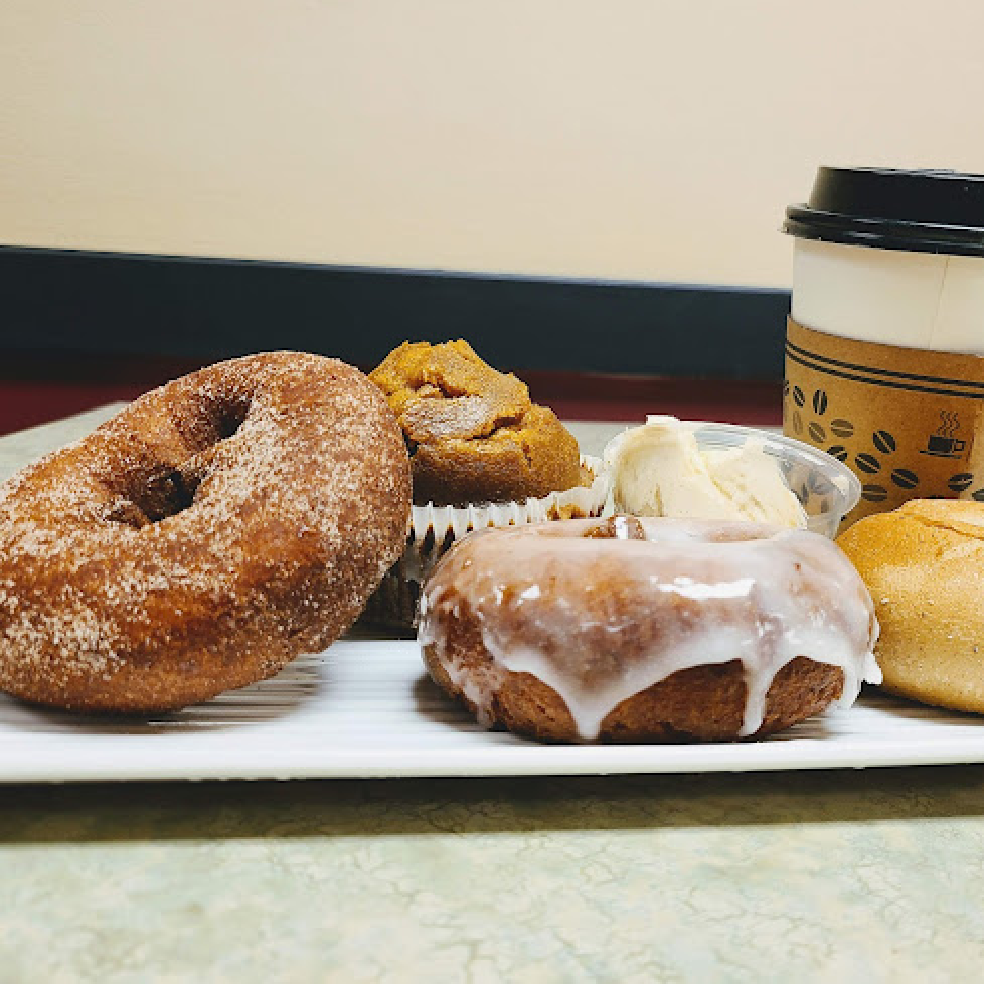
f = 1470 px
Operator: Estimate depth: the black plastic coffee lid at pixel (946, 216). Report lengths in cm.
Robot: about 41.5 centimetres
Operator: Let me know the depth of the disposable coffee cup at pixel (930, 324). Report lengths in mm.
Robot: about 425 millimetres
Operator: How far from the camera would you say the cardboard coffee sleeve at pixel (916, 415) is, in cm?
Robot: about 43.1 centimetres
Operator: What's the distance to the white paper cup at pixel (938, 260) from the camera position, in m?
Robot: about 0.417 metres
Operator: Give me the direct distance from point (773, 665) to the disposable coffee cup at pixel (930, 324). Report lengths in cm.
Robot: about 14.2 centimetres
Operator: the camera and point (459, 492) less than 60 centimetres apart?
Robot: yep
